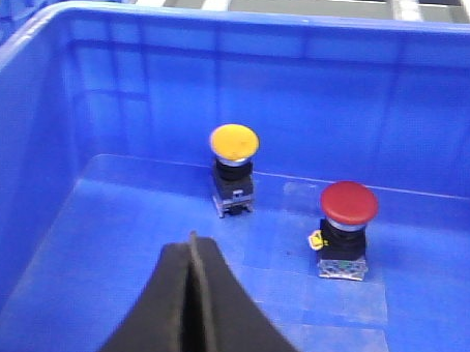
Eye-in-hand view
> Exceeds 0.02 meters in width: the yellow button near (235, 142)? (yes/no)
Yes.
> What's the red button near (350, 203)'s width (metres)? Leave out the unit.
0.038
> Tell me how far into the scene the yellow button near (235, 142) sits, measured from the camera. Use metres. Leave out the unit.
0.409
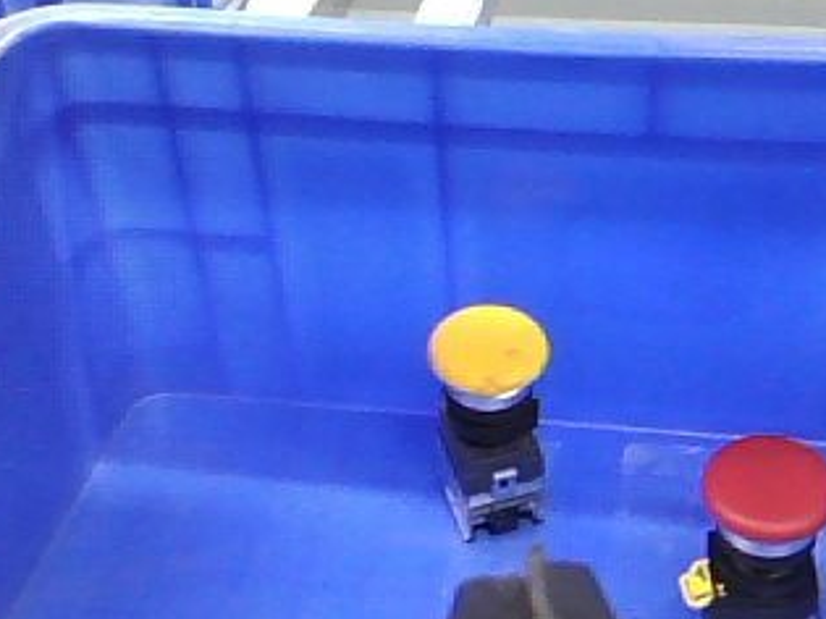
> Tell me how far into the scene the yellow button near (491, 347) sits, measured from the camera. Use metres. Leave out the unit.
0.414
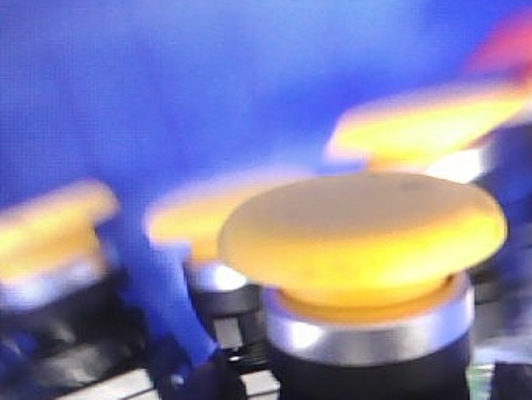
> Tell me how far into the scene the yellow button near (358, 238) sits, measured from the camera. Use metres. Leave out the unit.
0.085
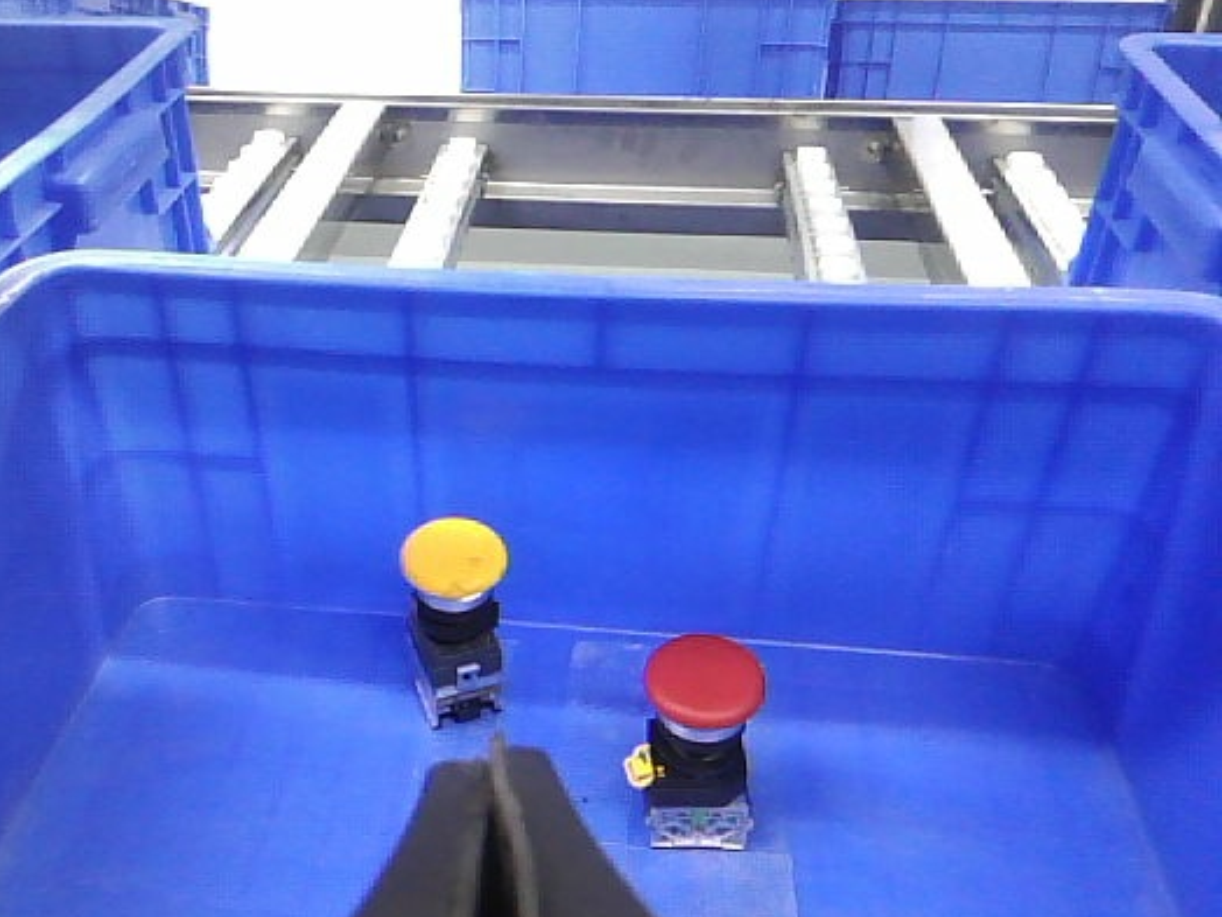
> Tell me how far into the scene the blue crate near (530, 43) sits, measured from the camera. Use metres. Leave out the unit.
1.372
